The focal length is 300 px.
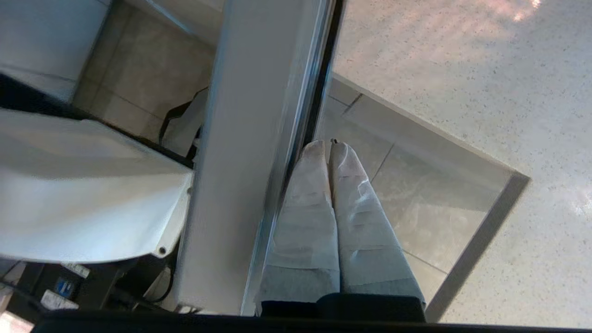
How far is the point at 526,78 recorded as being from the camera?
0.359 m

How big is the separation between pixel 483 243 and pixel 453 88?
21.2 centimetres

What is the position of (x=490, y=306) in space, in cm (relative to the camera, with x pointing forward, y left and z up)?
(40.5, -26.5, -19.0)

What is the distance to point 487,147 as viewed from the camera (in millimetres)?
378

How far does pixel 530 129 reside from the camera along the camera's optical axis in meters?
0.369

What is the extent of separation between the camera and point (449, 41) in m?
0.359

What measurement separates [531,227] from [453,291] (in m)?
0.132

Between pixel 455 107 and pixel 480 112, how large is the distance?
3.1 centimetres

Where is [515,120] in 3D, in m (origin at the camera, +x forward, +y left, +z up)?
(0.368, -0.274, 0.061)

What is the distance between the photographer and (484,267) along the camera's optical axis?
0.398 metres

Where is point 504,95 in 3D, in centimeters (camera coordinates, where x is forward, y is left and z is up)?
(36.4, -25.6, 9.1)

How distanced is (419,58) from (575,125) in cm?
21.1

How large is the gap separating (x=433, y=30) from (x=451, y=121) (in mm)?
114

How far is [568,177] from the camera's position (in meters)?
0.374

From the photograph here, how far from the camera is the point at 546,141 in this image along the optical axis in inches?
14.55

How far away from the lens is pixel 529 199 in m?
0.381

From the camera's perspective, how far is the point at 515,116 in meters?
0.367

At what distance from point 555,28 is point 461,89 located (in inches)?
4.87
